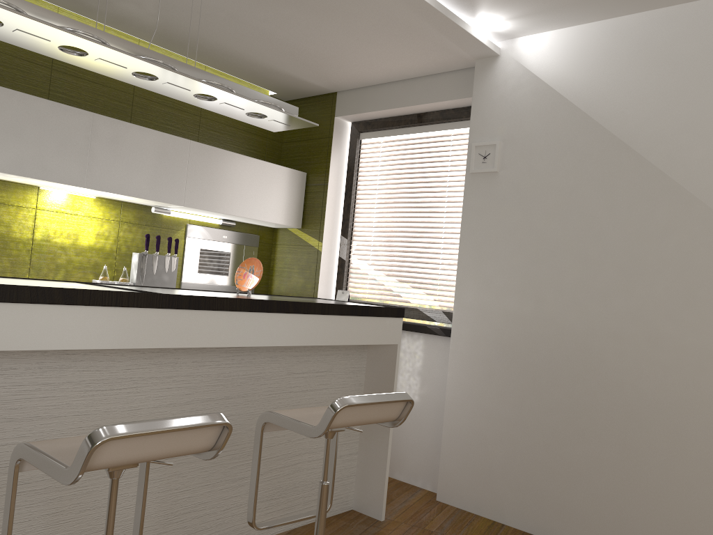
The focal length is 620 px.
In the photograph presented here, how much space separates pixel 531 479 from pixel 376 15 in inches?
103

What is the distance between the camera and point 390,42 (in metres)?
3.62

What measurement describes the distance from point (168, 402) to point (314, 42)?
233 cm

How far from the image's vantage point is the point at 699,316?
2.86 metres

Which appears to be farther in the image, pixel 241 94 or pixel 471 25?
pixel 471 25

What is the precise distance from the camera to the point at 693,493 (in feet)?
9.24

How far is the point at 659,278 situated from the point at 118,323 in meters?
2.44

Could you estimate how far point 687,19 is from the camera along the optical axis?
9.85 ft

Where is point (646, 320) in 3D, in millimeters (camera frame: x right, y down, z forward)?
(1413, 256, 3009)

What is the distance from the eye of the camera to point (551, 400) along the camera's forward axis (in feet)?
10.8

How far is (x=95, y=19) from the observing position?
3.69m

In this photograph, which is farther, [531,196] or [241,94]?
[531,196]

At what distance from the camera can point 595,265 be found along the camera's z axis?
10.5 ft

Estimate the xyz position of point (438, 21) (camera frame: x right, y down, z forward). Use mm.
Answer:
(434, -1307, 3278)

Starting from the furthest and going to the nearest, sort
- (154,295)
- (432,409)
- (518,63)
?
(432,409) → (518,63) → (154,295)

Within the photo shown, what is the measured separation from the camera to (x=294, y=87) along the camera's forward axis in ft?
15.2

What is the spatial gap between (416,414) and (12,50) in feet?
10.5

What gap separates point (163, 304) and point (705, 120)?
258 centimetres

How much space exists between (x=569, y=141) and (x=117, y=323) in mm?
2482

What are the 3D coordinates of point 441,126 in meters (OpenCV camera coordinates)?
(0.58, -0.97, 4.23)

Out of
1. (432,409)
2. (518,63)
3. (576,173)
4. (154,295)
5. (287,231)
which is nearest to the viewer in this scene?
(154,295)

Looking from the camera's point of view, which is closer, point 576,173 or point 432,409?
point 576,173

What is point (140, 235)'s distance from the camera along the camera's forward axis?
162 inches
